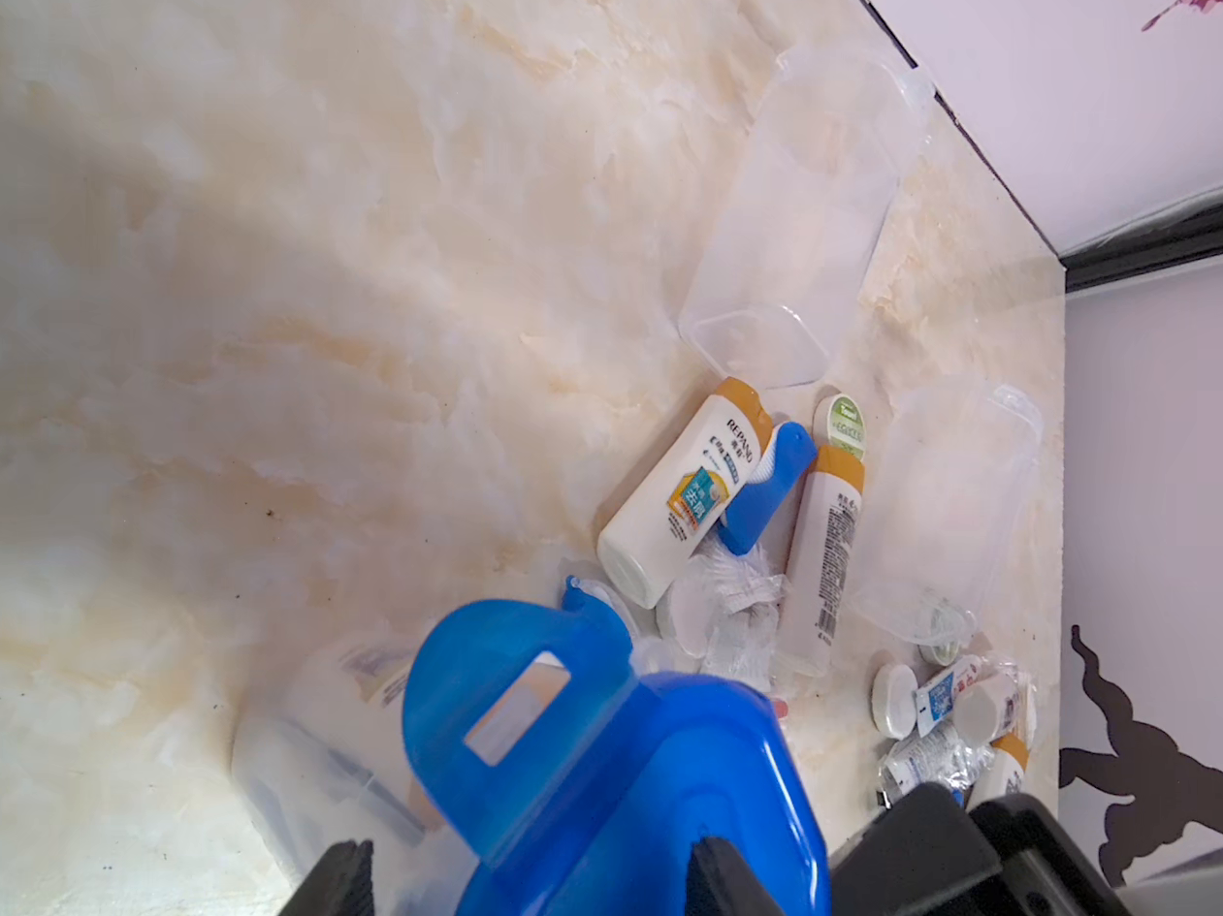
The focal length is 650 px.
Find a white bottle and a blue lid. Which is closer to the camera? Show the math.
White bottle: at (672, 511), depth ≈ 28.4 cm
Blue lid: at (756, 503), depth ≈ 33.8 cm
Compare the depths: 28.4 < 33.8
Closer: white bottle
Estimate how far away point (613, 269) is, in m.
0.301
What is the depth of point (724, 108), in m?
0.355
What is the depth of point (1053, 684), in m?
0.622
